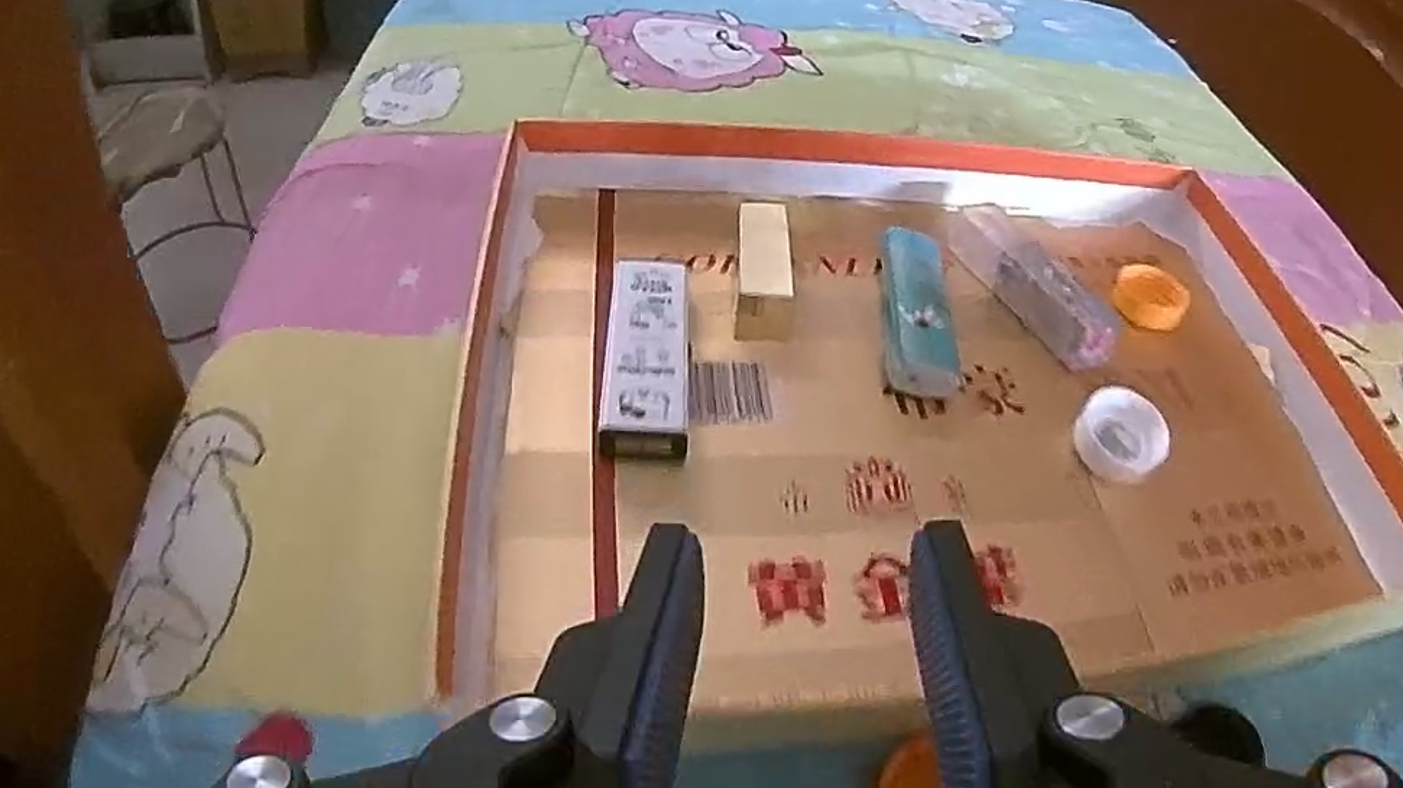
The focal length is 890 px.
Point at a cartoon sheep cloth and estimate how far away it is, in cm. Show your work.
Pixel: (648, 49)
Opposite edges: (596, 51), (802, 51)
Size in the image = 802 - 596 = 206 px
Physical size ~ 11.3 cm
Distance = focal length * physical size / size in the image = 890 * 11.3 / 206 = 48.8 cm
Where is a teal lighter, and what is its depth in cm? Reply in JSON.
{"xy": [913, 297], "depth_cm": 30.2}
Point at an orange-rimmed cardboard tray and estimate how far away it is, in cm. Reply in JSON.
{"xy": [1283, 532], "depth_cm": 26.9}
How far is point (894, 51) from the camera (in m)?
0.495
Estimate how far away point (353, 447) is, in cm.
23.2
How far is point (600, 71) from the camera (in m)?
0.427
